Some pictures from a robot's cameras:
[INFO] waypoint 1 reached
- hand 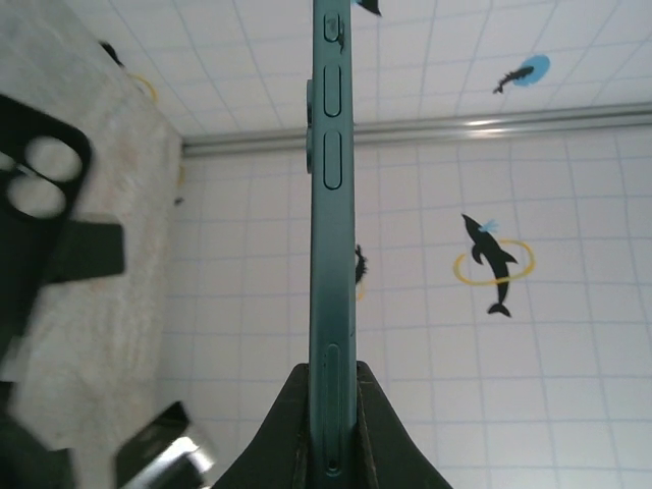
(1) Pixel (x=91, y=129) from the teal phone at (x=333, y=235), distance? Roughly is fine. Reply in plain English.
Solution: It's about 0.54 m.
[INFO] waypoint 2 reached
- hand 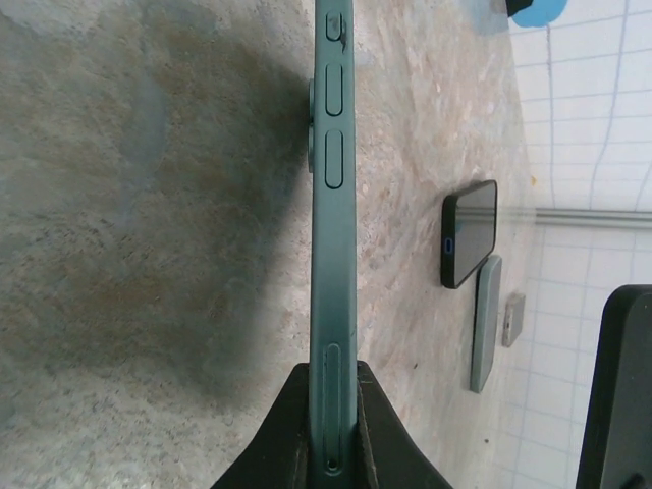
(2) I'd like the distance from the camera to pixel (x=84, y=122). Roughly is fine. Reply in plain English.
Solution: I'd estimate 0.08 m.
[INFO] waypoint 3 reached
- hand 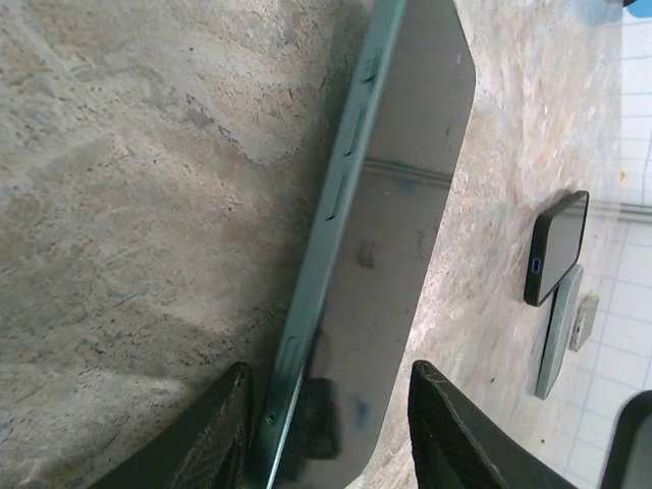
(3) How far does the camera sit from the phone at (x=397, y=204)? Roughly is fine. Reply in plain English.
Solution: 0.11 m, roughly.
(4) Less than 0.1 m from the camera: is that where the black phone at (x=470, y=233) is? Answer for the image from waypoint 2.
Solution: Nope
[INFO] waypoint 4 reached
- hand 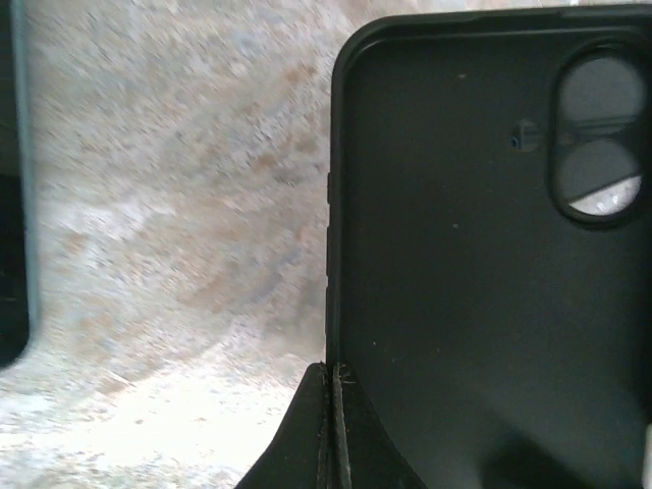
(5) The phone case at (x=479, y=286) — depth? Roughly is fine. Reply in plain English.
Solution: Estimated at 0.15 m.
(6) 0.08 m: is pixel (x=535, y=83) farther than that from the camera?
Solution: Yep
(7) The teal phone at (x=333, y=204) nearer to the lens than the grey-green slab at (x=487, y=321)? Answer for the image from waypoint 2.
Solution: Yep
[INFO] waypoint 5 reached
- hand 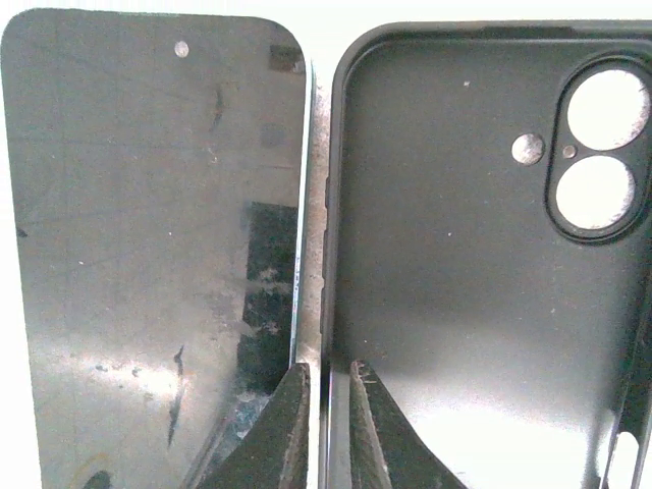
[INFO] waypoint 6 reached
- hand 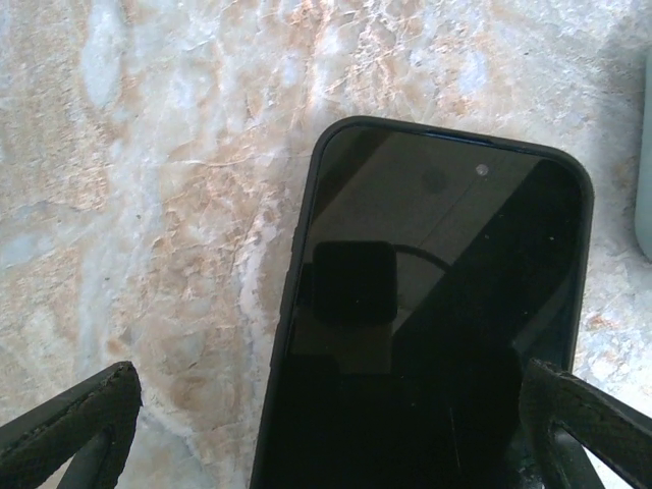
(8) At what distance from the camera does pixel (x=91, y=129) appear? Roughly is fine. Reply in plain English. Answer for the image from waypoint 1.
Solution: Depth: 0.50 m.
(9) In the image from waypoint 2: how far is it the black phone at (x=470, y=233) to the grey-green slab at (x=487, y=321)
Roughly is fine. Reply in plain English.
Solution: I get 0.15 m.
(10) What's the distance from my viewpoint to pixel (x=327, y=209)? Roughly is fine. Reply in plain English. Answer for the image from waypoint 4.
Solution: 0.16 m from the camera.
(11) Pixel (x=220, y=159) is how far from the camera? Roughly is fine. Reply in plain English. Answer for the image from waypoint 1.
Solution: 0.81 m or so.
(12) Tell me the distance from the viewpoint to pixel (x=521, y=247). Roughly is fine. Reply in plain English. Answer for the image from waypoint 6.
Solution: About 0.10 m.
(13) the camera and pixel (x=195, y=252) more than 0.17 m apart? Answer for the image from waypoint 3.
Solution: Nope
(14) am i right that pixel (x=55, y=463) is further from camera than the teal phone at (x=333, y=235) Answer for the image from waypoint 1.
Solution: Yep
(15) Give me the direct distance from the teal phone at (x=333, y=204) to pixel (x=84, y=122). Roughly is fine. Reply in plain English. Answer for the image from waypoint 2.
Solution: roughly 0.05 m
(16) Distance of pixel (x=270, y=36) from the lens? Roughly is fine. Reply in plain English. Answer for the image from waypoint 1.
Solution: Estimated at 0.55 m.
